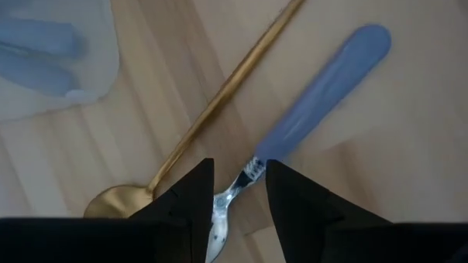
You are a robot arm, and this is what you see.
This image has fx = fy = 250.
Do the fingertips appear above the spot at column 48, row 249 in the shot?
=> yes
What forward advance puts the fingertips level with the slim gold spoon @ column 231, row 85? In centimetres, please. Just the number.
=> 4
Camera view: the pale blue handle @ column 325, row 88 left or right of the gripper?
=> right
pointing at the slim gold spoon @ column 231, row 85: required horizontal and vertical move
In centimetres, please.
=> left 1; up 3
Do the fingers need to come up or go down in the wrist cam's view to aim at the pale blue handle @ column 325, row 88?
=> up
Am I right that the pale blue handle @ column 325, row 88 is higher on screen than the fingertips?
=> yes
